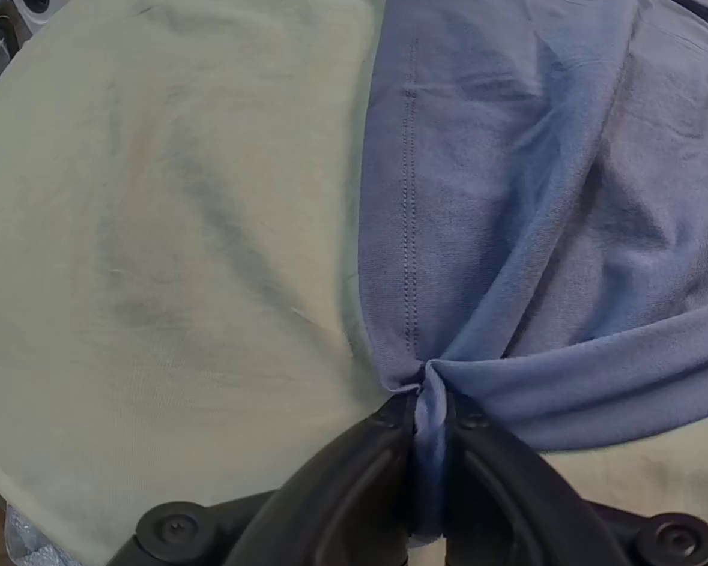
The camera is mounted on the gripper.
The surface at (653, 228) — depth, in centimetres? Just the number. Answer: 10.2
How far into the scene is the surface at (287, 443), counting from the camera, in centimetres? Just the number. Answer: 10.9
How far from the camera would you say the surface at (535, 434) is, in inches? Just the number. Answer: 3.7
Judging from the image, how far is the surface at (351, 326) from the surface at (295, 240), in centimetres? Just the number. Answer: 3.7
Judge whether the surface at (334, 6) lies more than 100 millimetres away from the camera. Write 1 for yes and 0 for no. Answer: 1
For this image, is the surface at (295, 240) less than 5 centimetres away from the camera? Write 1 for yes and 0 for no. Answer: 0
